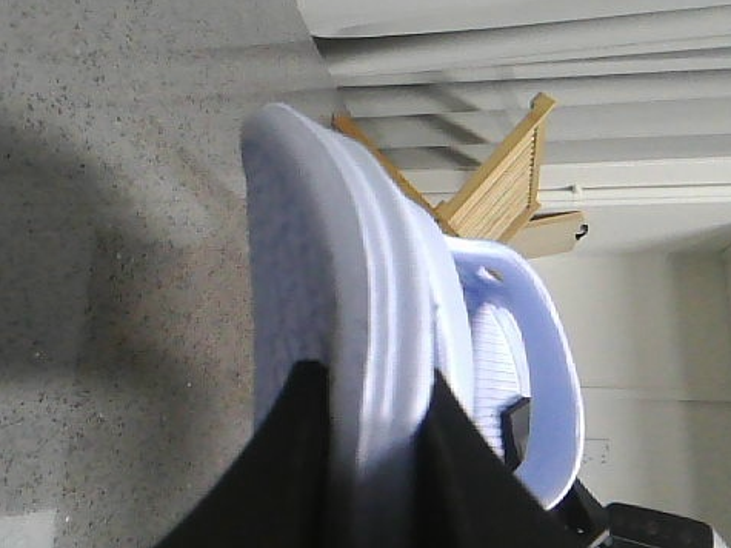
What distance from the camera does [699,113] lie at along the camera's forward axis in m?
1.072

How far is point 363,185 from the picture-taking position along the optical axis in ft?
0.381

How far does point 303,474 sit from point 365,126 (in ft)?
3.561

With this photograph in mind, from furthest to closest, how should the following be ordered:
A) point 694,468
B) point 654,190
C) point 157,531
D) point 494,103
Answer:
point 694,468 > point 654,190 > point 494,103 > point 157,531

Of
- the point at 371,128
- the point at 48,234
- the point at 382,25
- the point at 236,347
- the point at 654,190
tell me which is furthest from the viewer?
the point at 654,190

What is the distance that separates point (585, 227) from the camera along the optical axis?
5.186ft

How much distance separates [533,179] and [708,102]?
0.269 meters

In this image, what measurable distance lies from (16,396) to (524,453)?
212 millimetres

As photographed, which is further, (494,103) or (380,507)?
(494,103)

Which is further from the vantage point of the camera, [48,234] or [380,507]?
[48,234]

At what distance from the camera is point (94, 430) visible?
394 mm

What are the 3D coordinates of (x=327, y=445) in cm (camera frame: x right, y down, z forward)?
(-0.5, 2.2, 9.8)

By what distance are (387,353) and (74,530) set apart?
1.092 feet

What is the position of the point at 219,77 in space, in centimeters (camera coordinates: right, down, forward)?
(-11.0, -14.7, 55.9)

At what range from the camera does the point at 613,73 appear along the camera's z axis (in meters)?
0.960

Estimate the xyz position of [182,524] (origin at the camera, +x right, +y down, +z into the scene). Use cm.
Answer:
(-1.8, 2.4, 7.6)

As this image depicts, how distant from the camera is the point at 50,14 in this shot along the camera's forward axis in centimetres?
34.7

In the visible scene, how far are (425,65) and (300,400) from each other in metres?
0.881

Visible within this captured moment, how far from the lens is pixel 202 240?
1.741ft

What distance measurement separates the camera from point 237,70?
23.46 inches

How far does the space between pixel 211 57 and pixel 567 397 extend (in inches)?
15.45

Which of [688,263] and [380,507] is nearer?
[380,507]

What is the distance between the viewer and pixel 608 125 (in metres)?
1.117
